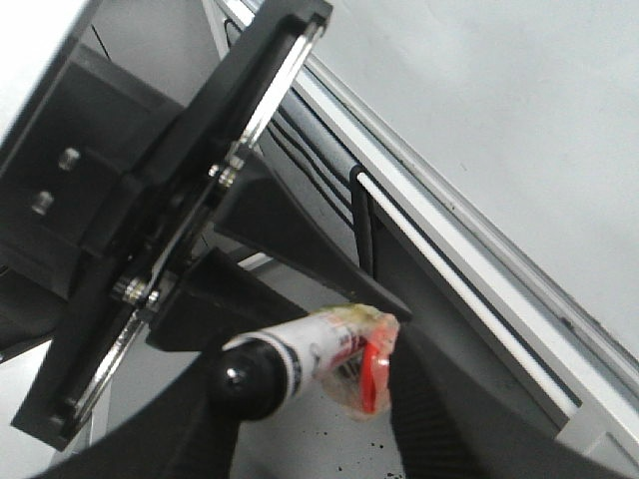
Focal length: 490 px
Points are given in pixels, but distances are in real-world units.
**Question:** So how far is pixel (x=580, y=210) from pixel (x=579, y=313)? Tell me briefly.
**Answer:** Around 0.069 m.

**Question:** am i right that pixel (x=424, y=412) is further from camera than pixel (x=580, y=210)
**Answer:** Nope.

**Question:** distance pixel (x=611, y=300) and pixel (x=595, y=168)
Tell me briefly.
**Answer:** Estimated: 0.074 m.

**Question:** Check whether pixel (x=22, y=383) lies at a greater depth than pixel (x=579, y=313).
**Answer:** Yep.

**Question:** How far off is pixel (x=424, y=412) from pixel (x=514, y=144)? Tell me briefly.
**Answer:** Roughly 0.206 m.

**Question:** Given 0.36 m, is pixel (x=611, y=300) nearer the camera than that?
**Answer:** Yep.

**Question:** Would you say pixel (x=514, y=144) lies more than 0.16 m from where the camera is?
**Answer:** Yep.

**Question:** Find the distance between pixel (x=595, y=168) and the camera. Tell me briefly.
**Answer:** Looks like 0.217 m.

